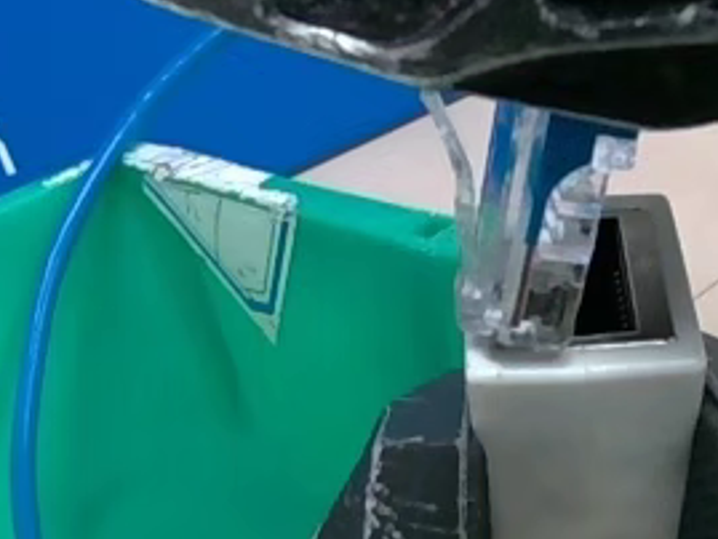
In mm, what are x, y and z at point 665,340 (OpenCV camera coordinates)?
(23, 5, 76)

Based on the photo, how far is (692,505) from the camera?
0.076 m

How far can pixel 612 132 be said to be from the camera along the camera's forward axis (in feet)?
0.216

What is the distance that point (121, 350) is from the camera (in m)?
0.229

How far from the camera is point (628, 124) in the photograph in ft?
0.204

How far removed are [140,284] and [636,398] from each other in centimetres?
17.0

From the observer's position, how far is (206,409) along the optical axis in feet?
0.756

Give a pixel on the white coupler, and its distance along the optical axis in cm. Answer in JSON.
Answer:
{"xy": [585, 452], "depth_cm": 7.7}

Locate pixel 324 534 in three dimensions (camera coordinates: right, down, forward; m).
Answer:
(-0.002, 0.017, 0.068)

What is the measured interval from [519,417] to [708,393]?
0.014 m

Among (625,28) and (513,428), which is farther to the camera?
(513,428)

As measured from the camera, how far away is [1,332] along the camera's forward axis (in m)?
0.217

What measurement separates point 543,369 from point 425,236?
97 mm

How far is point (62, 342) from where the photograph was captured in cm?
22.3

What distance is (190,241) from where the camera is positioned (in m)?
0.224

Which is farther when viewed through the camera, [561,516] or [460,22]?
[561,516]
